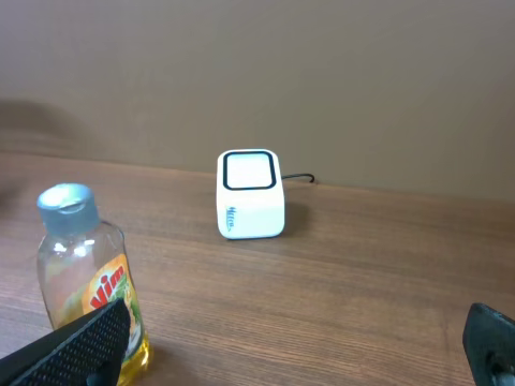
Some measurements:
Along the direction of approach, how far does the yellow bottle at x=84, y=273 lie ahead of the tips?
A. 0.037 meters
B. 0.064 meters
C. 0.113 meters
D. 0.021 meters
C.
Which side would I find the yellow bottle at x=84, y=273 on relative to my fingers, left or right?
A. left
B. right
A.
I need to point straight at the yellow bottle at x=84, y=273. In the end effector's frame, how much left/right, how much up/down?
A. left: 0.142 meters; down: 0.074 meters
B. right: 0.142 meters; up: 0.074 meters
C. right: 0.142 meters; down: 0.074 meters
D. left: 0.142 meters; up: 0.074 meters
A.
